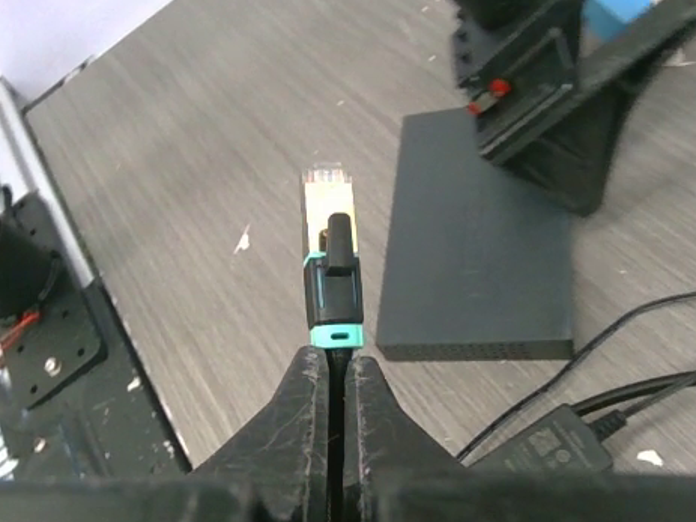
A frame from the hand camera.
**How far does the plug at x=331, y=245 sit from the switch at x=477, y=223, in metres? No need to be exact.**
About 0.23 m, straight-line.

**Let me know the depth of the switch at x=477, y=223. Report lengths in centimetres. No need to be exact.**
35 cm or so.

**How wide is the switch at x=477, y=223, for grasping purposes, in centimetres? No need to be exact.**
The switch at x=477, y=223: about 10 cm.

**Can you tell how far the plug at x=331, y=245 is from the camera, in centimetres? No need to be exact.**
Approximately 14 cm.

